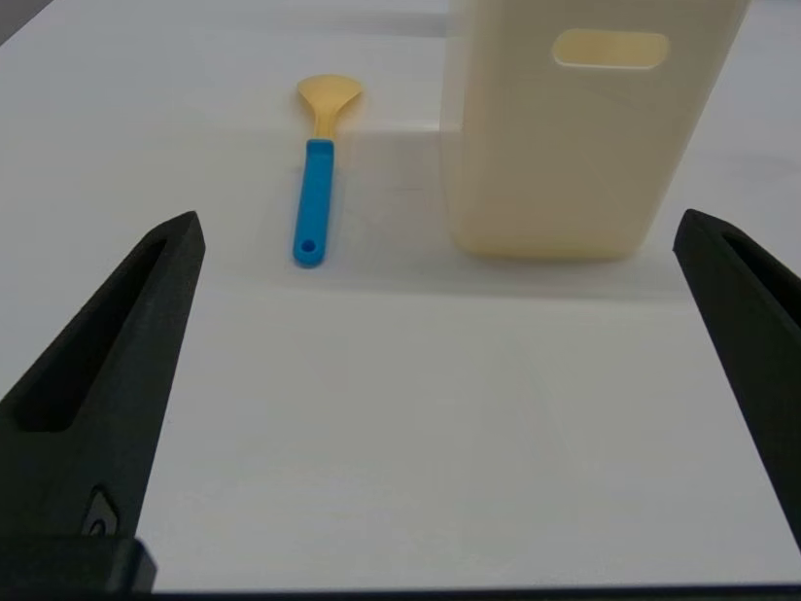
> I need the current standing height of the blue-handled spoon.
0.7 inches.
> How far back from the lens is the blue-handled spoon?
14.9 inches.
